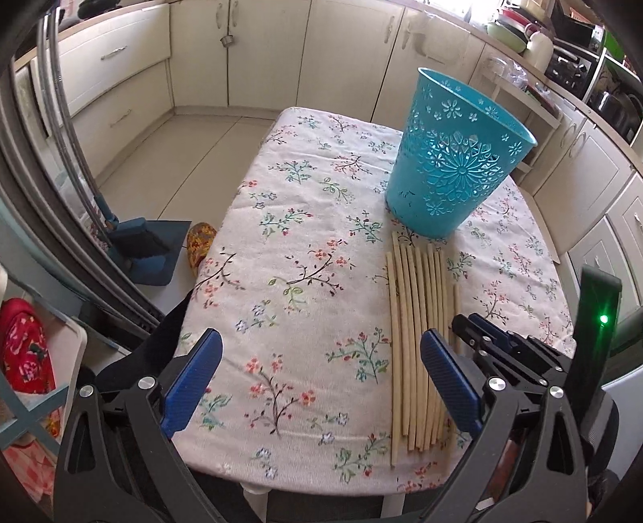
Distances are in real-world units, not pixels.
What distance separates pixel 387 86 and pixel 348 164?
901mm

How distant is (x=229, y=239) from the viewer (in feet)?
0.700

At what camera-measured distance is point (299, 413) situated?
0.147m

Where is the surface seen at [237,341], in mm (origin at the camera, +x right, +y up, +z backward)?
(-61, -58, -167)

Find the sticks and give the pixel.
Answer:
(417, 337)

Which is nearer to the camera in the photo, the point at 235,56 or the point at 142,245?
the point at 142,245

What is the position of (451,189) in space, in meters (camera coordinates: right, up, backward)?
(0.121, 0.066, -0.198)

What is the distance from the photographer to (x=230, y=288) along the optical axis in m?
0.189

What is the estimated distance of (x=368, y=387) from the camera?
0.166 metres

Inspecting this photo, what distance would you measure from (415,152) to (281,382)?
0.224m

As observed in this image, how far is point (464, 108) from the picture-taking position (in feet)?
0.443

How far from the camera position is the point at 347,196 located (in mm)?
271

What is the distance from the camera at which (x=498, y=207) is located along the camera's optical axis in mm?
330

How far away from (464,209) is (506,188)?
288 millimetres

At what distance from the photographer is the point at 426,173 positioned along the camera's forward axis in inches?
8.00

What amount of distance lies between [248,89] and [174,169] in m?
0.546

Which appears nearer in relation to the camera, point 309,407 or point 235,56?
point 309,407

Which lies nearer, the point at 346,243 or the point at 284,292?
the point at 284,292
